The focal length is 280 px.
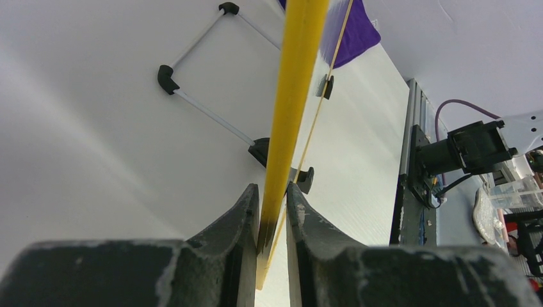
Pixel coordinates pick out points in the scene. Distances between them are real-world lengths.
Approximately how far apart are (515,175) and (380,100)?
71.9 cm

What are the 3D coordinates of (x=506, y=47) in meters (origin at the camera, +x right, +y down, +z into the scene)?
(0.537, -0.250, 0.637)

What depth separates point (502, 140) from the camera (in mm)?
442

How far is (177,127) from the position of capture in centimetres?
22.8

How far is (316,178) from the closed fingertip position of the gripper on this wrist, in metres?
0.19

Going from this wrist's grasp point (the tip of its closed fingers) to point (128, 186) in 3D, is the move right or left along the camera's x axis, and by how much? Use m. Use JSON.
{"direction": "left", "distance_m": 0.099}

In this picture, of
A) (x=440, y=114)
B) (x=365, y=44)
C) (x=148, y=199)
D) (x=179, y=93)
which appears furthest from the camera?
(x=440, y=114)

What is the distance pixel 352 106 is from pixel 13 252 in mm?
429

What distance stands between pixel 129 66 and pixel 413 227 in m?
0.46

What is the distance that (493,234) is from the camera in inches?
27.94

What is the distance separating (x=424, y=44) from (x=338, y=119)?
465mm

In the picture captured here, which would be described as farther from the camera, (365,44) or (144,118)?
(365,44)

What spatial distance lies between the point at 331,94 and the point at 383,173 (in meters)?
0.16

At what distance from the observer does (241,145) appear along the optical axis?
26.8cm

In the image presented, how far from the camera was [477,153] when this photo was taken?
465 millimetres

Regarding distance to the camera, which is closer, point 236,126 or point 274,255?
point 274,255

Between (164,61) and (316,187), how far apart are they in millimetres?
205

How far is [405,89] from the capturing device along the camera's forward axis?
2.211 feet

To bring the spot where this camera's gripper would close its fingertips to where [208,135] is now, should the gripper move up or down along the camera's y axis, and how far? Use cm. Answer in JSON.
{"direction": "up", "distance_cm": 3.5}

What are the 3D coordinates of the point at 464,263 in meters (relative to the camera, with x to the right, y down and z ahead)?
(0.023, 0.013, 0.033)

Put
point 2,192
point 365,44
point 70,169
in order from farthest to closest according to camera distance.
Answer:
point 365,44
point 70,169
point 2,192

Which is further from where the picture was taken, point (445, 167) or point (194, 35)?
point (445, 167)

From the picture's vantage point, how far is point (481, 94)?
72.6 centimetres

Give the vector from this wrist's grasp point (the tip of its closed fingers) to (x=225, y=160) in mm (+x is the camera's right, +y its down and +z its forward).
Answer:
(-44, -13, 100)

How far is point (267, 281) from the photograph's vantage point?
0.24 metres

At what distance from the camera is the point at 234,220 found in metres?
0.09

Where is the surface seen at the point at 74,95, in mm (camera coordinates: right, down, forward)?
(-135, -40, 184)
